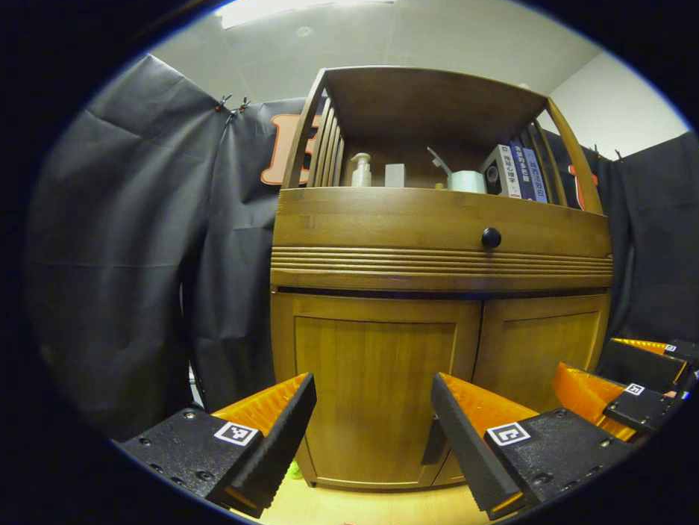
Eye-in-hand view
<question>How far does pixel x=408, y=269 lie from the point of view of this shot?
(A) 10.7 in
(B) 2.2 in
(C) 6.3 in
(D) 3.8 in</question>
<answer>(A)</answer>
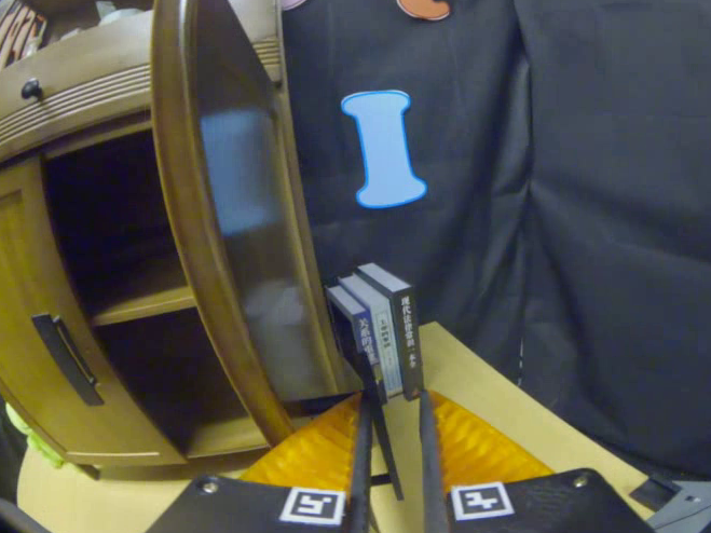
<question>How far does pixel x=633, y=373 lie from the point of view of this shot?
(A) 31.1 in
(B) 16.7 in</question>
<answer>(B)</answer>
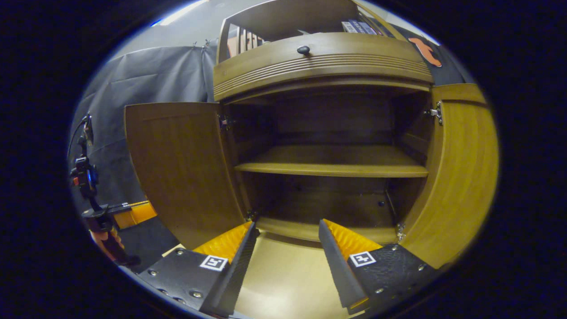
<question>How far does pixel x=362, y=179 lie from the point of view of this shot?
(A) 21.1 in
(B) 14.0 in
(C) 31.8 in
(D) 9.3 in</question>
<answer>(A)</answer>
